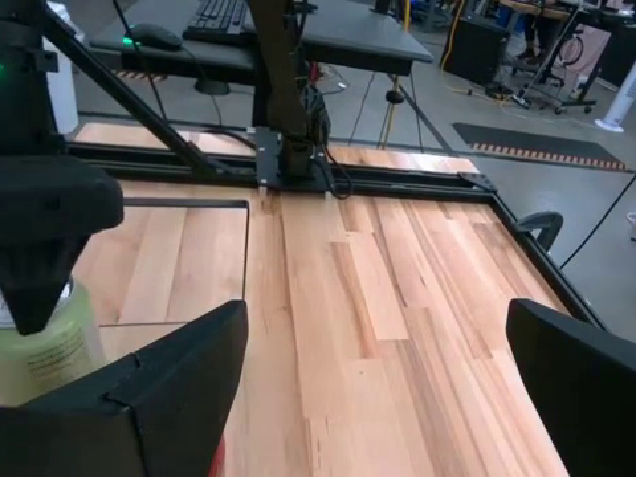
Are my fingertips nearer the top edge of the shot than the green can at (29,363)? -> yes
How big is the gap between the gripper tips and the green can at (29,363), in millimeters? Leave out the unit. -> 238
